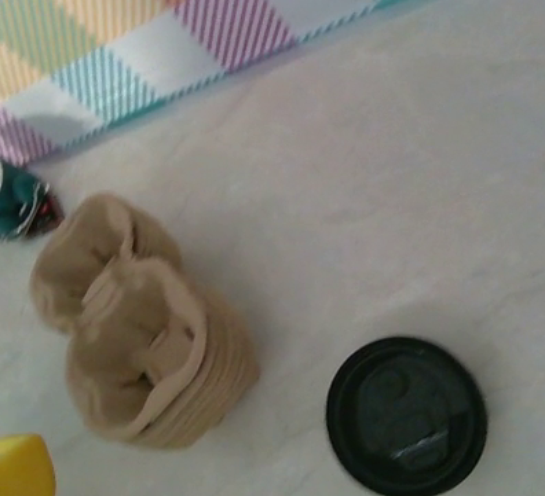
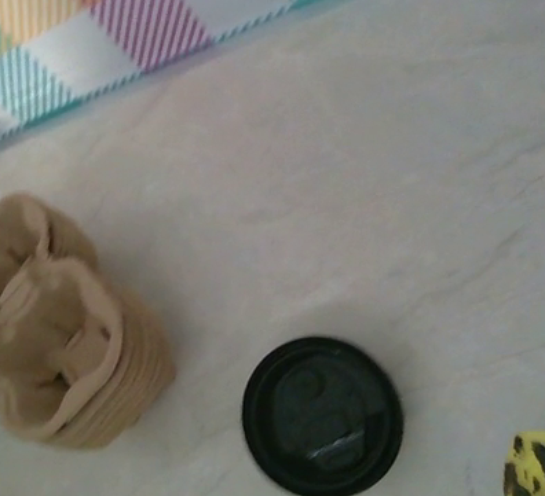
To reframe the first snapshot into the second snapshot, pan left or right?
right
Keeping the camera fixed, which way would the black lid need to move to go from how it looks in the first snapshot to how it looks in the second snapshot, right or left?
left
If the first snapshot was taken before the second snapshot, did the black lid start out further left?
no
